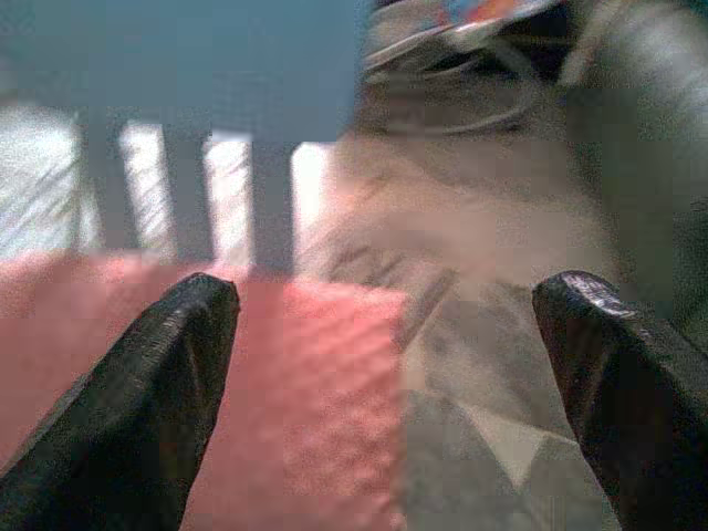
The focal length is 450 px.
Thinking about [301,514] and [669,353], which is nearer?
[669,353]

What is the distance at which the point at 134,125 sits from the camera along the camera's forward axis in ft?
1.39

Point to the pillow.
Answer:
[231,388]

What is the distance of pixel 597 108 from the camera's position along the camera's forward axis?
95.9 cm

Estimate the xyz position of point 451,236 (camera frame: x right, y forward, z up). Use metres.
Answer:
(0.222, 1.014, 0.055)

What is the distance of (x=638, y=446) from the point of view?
69 millimetres

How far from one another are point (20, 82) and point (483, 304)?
30.67 inches

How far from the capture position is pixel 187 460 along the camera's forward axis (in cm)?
7.4

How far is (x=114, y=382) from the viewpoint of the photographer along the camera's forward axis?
62mm

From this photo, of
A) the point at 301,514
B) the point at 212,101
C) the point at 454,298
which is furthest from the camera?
the point at 454,298

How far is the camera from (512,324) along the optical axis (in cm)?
85.8

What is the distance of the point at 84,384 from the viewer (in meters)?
0.06

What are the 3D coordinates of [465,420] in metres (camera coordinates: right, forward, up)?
(0.183, 0.732, -0.262)

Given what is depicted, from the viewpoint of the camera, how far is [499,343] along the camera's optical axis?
833 millimetres

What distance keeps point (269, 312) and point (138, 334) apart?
0.35m

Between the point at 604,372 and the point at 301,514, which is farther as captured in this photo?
the point at 301,514

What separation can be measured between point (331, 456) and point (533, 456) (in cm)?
49.5

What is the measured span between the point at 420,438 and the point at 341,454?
0.41m
